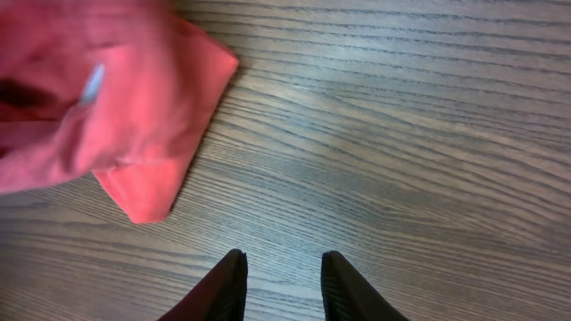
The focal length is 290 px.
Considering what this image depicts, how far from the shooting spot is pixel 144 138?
0.194 meters

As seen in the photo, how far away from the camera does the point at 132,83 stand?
0.574 ft

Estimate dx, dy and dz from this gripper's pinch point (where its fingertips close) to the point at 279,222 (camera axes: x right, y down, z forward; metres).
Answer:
(-0.003, 0.018, 0.149)

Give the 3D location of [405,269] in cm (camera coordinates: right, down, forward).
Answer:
(9.8, 8.9, 23.1)

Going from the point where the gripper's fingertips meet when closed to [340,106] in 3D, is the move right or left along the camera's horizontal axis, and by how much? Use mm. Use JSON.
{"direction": "right", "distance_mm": 43}

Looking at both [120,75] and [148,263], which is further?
[148,263]

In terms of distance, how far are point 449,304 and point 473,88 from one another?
0.168m

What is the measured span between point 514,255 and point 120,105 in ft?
0.960

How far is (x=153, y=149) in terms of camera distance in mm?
206

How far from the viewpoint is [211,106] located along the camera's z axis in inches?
8.76

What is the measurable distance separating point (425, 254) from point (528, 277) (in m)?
0.074

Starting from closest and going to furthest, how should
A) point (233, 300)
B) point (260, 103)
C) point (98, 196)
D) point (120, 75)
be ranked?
point (233, 300), point (120, 75), point (260, 103), point (98, 196)

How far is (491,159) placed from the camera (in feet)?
0.661

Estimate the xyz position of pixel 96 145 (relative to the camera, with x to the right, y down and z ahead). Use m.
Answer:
(-0.117, -0.009, 0.181)

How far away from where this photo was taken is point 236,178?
243 mm

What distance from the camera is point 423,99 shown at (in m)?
0.202

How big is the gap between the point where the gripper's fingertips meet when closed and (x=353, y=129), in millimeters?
144

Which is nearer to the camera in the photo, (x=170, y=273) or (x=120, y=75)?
(x=120, y=75)

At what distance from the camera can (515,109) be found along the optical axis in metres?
0.192

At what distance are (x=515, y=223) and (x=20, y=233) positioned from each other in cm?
46.3

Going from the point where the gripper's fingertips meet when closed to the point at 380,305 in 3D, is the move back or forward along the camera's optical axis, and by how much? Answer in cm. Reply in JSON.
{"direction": "back", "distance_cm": 3.6}

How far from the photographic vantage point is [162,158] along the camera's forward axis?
0.222m

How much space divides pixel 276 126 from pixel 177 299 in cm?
20.0

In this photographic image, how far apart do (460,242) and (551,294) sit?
7.4 centimetres

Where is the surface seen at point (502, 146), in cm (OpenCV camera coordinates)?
(15.2, -0.9, 19.8)

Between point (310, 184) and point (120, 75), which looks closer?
point (120, 75)

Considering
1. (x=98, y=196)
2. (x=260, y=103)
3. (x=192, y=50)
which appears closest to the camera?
(x=192, y=50)
